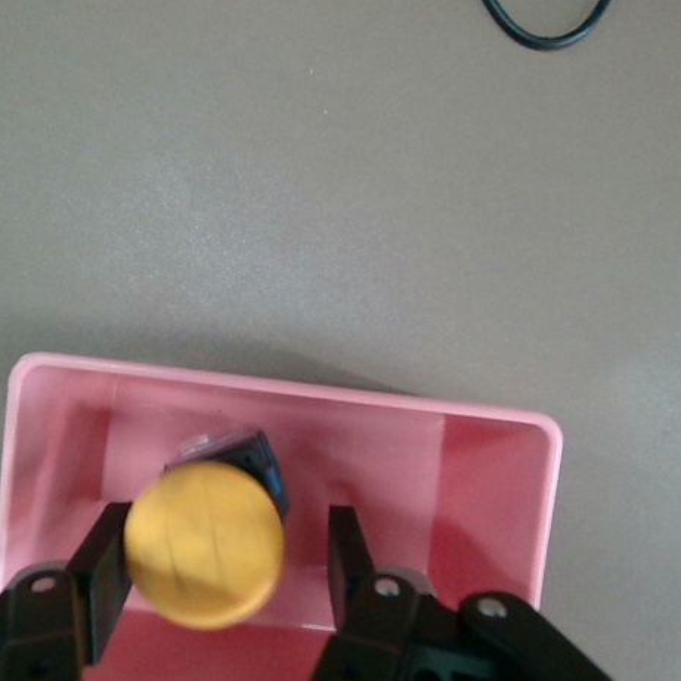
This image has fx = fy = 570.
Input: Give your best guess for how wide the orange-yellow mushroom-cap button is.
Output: 3.8 centimetres
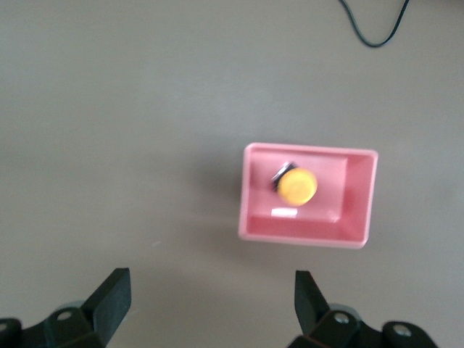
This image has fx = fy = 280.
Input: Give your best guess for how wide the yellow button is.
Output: 4.2 centimetres
